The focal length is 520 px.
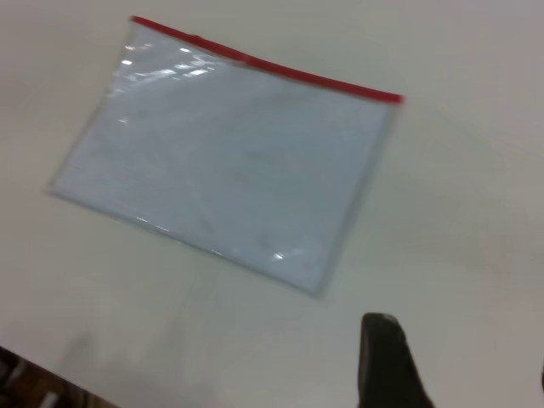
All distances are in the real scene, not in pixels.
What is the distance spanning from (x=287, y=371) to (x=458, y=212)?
0.212 m

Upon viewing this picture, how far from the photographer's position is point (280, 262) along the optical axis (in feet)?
1.577

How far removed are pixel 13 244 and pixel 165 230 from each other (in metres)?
0.160

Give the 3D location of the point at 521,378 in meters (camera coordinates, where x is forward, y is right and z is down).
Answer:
(0.413, 0.201, 0.135)

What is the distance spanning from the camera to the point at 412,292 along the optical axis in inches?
17.83

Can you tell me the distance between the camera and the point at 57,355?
0.476 metres

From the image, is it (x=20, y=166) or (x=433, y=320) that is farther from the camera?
(x=20, y=166)

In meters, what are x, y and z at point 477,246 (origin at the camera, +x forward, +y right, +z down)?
(0.462, 0.186, 0.034)

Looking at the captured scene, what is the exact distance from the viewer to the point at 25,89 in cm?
61.3

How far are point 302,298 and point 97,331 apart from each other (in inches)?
7.53

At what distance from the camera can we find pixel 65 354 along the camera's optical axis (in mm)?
475

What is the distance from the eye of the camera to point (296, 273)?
47.5 cm

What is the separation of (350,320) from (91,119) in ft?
1.175

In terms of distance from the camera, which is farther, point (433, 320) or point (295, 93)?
point (295, 93)

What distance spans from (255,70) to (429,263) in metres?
0.280

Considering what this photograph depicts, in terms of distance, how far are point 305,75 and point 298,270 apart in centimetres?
22.1

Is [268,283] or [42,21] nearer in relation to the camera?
[268,283]

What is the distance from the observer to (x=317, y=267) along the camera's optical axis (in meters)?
0.474

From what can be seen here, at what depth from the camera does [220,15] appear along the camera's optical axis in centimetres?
61.9

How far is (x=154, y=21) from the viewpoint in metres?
0.628

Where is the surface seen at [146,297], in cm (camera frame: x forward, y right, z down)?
(48.6, -11.3, 8.4)
